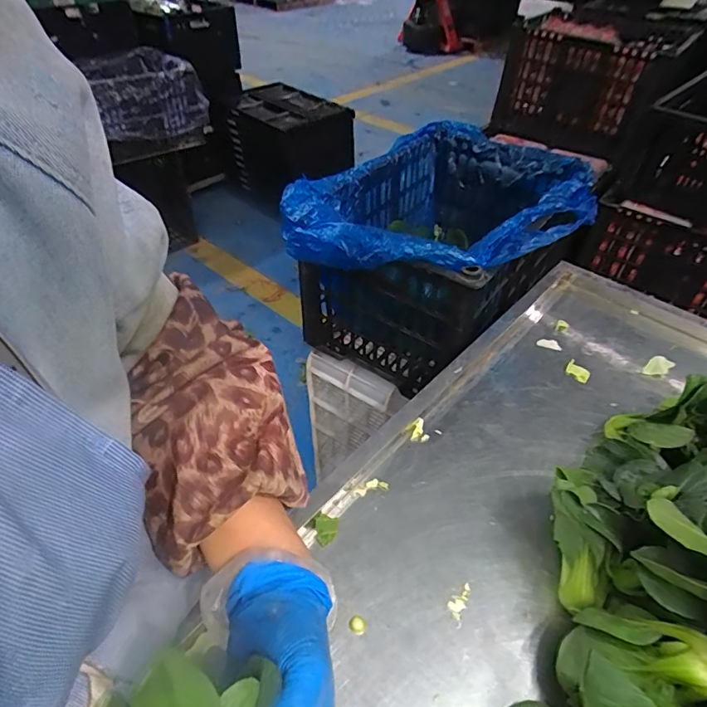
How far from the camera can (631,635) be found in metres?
0.307

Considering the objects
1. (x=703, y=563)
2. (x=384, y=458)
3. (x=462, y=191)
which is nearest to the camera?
(x=703, y=563)

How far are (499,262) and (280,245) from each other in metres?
1.828

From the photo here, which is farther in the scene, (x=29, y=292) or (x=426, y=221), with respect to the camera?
(x=426, y=221)

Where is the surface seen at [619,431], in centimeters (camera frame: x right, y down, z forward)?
(26.4, 7.7, 46.8)

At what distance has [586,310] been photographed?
0.644 meters

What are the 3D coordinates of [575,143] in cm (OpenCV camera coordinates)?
(67.8, -64.3, 143.9)

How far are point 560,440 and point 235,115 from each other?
2089 mm

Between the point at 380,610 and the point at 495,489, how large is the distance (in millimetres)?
158

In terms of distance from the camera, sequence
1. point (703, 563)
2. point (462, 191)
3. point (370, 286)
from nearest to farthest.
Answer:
point (703, 563)
point (370, 286)
point (462, 191)

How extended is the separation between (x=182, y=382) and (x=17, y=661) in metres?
0.182

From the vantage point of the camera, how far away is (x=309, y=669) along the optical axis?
21.9 cm

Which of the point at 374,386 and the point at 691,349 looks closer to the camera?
the point at 691,349

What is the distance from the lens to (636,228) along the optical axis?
1.204 m

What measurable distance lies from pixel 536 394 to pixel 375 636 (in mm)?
313

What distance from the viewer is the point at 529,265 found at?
0.832m

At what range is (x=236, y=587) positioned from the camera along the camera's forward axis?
0.276m

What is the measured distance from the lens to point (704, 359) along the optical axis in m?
0.588

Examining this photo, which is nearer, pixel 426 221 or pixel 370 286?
pixel 370 286

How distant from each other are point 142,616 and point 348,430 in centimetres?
80.3

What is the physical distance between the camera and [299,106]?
6.608 ft

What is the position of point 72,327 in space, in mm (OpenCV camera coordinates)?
(-120, -11, 202)

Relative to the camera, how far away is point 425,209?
103.9cm
